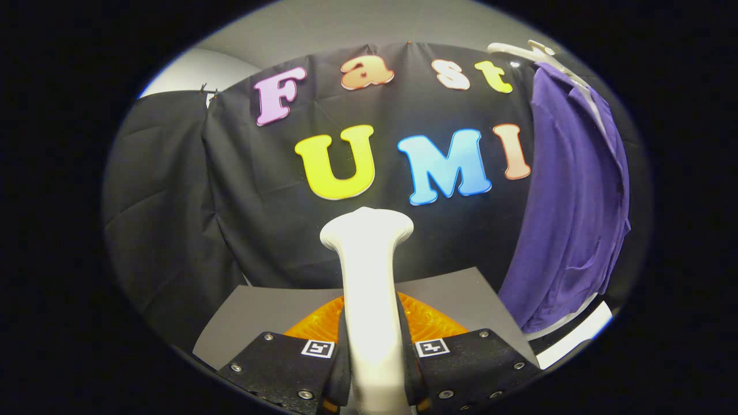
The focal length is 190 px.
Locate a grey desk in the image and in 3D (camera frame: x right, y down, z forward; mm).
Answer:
(253, 314), at (-236, 223, 263)

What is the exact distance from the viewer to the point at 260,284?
0.722 m

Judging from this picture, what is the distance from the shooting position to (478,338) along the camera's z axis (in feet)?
0.190

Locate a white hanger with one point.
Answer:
[533,53]

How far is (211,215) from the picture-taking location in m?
0.602

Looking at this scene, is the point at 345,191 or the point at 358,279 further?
the point at 345,191

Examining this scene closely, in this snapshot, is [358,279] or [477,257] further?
[477,257]

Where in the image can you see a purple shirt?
[571, 196]

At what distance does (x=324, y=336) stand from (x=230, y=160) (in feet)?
2.787

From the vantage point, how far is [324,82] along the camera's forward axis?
0.590m

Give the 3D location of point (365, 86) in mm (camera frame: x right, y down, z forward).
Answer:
(-33, -607, 607)

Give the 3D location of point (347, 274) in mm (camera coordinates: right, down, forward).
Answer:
(-19, 50, 132)

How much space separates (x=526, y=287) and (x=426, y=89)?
0.835 meters

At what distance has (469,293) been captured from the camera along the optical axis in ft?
0.816

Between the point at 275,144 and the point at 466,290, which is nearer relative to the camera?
the point at 466,290

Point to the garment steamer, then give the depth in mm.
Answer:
[369, 276], 125 mm

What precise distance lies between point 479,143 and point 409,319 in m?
0.804

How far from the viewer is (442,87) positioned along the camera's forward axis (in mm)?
586

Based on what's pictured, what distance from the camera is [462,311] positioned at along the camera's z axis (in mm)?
217

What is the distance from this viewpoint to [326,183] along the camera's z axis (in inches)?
28.13

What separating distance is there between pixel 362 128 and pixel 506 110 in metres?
0.699
